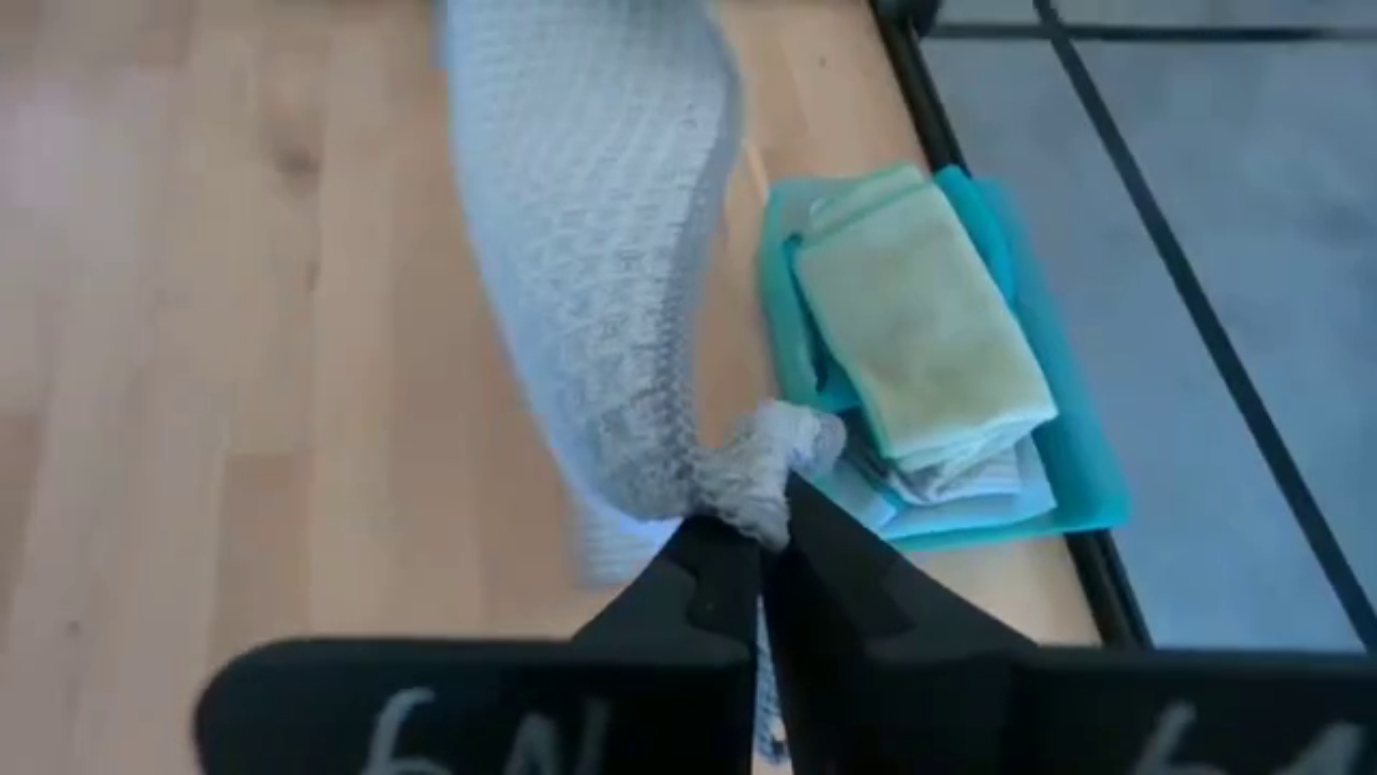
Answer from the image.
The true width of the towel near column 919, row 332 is 0.107 metres.
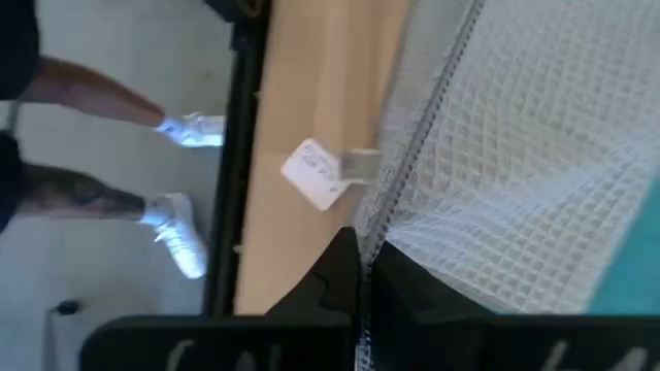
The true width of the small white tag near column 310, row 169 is 0.049 metres.
